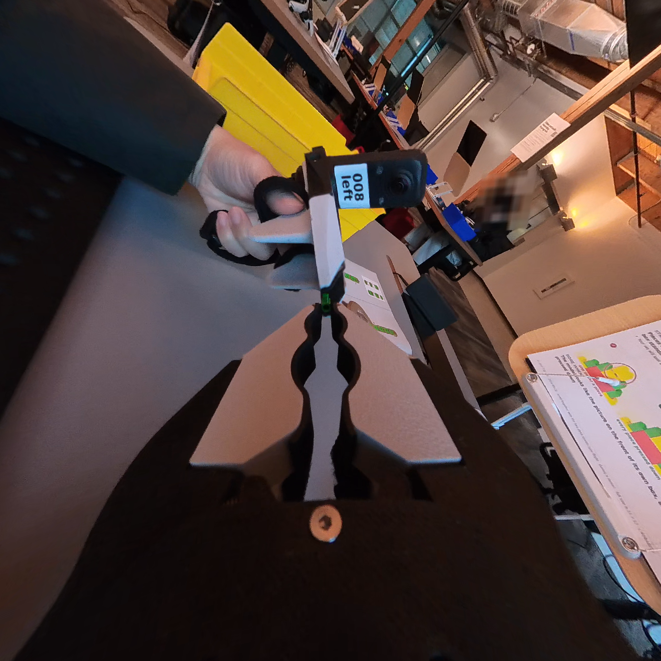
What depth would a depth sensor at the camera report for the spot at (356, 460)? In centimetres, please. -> roughly 7.3 centimeters
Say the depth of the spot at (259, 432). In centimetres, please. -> roughly 7.1 centimeters
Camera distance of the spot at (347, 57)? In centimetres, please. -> roughly 465.1 centimeters
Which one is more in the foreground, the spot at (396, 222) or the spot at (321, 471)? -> the spot at (321, 471)
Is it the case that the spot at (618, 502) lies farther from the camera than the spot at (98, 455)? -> yep
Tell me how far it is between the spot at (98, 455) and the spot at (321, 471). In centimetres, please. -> roughly 16.1 centimeters
